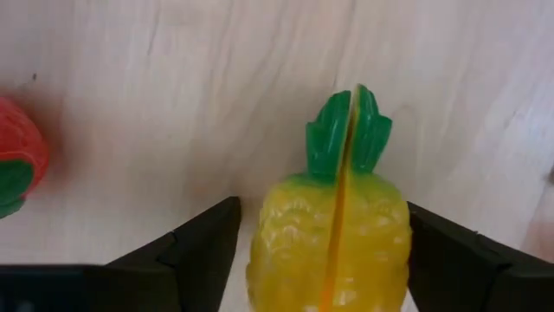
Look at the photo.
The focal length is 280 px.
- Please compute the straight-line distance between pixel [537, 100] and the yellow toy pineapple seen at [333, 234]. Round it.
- Somewhere around 10 centimeters.
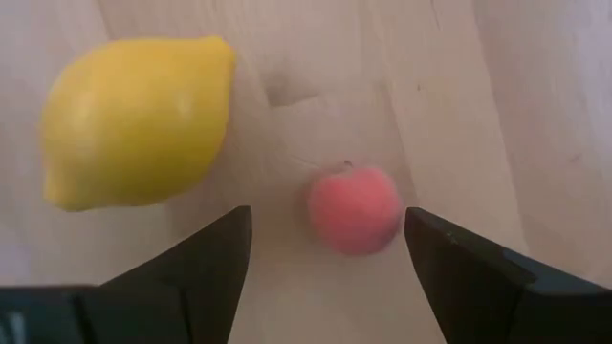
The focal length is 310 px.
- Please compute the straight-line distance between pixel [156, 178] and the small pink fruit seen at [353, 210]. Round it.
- Somewhere around 6 centimeters.
